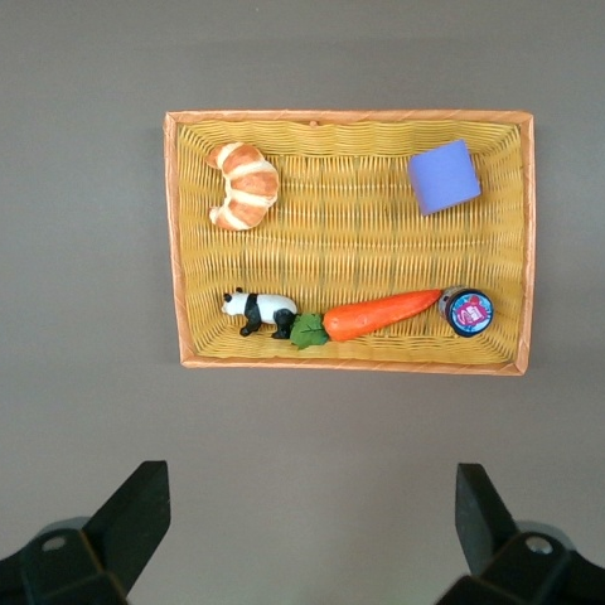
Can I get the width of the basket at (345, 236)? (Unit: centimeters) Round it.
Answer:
28 centimeters or so.
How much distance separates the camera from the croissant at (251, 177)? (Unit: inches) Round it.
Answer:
Roughly 21 inches.
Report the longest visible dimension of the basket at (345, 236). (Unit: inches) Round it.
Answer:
It's 15 inches long.
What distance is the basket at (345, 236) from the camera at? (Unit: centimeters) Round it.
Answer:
58 centimeters from the camera.
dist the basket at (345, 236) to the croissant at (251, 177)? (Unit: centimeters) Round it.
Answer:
The distance is about 13 centimeters.
